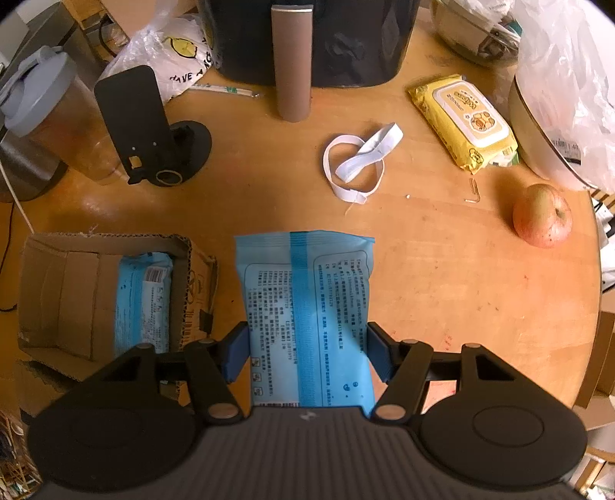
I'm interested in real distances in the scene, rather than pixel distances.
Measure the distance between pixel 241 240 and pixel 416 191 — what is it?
0.713 ft

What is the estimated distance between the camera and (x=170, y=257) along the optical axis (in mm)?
240

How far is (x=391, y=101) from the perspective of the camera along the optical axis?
309mm

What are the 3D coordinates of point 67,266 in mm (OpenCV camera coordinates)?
(-295, 10, 262)

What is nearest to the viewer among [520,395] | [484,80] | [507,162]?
[520,395]

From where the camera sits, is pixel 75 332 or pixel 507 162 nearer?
pixel 75 332

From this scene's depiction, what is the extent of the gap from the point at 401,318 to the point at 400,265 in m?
0.051

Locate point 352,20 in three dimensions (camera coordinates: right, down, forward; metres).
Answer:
(0.046, -0.230, 0.202)

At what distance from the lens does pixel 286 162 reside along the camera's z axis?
290 mm

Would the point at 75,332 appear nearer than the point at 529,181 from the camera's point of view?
Yes

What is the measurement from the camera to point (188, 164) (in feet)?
0.942

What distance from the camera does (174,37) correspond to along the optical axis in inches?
9.57

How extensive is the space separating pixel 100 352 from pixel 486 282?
1.421 feet

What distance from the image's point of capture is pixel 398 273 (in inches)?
10.53

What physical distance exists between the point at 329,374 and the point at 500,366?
7.9cm

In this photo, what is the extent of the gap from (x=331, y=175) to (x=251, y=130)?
107 millimetres

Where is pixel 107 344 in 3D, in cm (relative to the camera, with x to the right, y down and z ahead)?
(-21.7, 9.5, 24.7)

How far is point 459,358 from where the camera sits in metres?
0.080

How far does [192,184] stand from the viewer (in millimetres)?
287

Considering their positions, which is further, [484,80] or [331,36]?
[484,80]

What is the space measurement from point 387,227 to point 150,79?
0.258 metres

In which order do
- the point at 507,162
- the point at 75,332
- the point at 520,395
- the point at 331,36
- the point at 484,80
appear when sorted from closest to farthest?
the point at 520,395 → the point at 331,36 → the point at 75,332 → the point at 507,162 → the point at 484,80

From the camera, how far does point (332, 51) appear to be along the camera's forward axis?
24.2 centimetres
